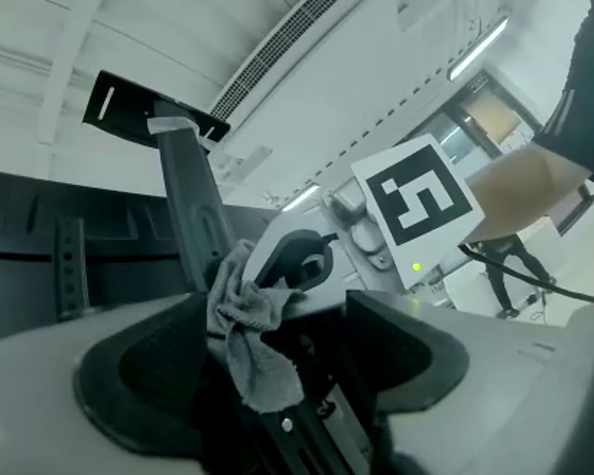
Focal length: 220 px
Prompt: Relative to the camera, is the point at (428, 243) farther off than the cloth at (249, 329)? (yes/no)
Response: no

Prompt: Relative to the camera, is the point at (159, 218) farther off than the point at (117, 208)? (yes/no)
Response: yes

Prompt: Relative to the camera, is the point at (373, 145) farther off than the point at (191, 363)? (yes/no)
Response: yes

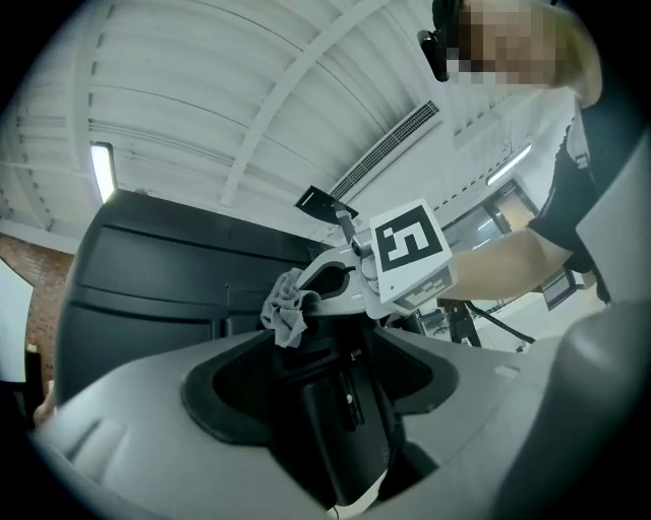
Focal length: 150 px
Prompt: Relative to the camera, is the point at (307, 217) farther off than the cloth at (287, 313)? (yes/no)
Response: yes

Prompt: Relative to the camera, is the point at (268, 121) farther off than the point at (315, 160)? (yes/no)
Response: no

Prompt: Relative to the camera, is the point at (265, 158) farther off than the point at (306, 300)? (yes/no)
Response: yes

